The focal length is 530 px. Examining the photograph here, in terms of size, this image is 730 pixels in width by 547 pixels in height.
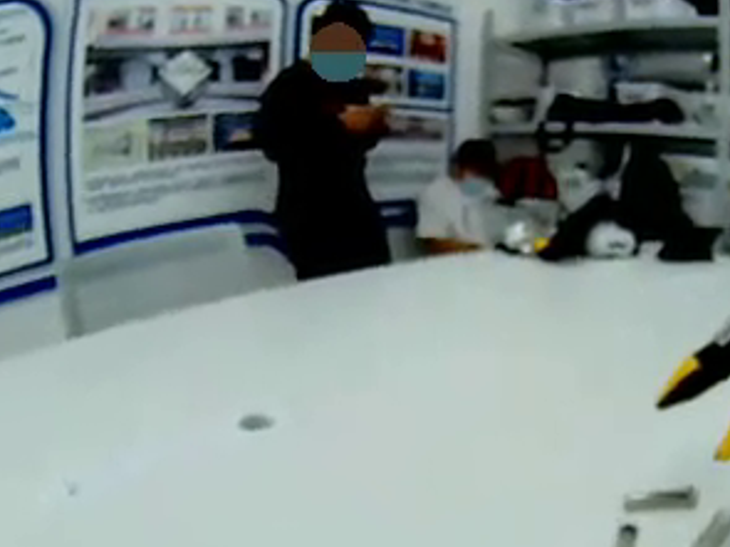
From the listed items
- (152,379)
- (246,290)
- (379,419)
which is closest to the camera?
(379,419)

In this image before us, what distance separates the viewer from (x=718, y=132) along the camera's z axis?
1.857m

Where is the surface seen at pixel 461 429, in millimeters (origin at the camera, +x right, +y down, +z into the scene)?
(91, 150, 483)

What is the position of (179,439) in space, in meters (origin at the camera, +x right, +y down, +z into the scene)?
(-0.201, 0.159, 0.506)

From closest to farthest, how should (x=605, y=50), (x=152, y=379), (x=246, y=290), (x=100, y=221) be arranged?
(x=152, y=379)
(x=246, y=290)
(x=100, y=221)
(x=605, y=50)

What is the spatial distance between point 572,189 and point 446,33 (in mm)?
1128

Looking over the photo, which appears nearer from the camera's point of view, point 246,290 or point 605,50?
point 246,290

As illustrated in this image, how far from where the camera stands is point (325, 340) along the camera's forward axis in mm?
785

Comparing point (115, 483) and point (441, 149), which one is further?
point (441, 149)

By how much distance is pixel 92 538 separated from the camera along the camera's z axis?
349mm

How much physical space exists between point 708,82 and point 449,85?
1.383 metres

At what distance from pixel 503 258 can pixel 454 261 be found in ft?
0.452

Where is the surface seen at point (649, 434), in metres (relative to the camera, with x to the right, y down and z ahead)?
(0.269, 0.151, 0.431)

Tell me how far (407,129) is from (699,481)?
8.280 ft

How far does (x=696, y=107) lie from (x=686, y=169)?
1.085 feet

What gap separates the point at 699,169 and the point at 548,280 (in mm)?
1708

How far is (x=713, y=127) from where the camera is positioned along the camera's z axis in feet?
6.691

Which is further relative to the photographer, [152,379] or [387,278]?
[387,278]

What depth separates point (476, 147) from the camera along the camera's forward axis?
2469mm

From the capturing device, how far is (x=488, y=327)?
2.600ft

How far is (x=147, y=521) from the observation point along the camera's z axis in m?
0.373

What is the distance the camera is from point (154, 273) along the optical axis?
104.2 cm

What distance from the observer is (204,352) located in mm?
767
